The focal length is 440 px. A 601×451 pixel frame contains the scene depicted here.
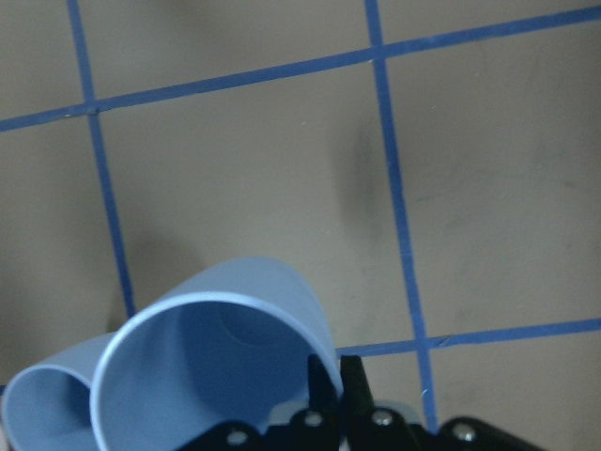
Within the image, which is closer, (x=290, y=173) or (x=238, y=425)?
(x=238, y=425)

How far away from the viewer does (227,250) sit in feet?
1.205

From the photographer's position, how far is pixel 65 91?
1.207 feet

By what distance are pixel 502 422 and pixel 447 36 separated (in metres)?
0.312

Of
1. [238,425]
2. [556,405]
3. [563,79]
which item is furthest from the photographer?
[556,405]

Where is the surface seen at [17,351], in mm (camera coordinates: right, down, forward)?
(-263, 115, 401)

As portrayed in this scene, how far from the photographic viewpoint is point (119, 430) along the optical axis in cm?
14.8

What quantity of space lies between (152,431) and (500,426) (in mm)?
308

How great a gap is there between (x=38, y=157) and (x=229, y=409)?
0.305m

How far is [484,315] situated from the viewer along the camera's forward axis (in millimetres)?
350

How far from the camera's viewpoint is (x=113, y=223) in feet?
1.235

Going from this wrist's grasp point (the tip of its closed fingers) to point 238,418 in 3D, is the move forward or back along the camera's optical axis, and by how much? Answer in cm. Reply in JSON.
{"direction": "forward", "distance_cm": 2.7}

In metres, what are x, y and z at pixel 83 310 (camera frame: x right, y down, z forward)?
(-0.195, 0.075, 0.388)

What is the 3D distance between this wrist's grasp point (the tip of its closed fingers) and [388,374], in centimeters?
22.2

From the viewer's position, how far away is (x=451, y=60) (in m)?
0.331

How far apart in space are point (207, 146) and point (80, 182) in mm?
118

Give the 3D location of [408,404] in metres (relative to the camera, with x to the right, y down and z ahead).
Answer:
(0.090, 0.149, 0.365)

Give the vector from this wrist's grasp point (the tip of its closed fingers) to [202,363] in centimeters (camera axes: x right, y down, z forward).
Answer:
(-5.9, 0.7, 4.7)

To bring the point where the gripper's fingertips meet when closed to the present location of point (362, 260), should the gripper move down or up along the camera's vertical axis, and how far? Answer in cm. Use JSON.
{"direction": "up", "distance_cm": 3.0}

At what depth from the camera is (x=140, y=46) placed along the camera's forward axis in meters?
0.356

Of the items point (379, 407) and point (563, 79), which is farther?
point (563, 79)

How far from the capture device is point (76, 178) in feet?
1.233

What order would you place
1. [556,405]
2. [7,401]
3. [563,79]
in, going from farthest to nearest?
[556,405]
[563,79]
[7,401]

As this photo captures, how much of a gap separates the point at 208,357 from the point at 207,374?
11 mm

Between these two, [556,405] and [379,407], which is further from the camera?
[556,405]

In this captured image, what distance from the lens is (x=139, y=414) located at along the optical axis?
0.527 ft

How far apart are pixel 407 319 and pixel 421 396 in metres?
0.066
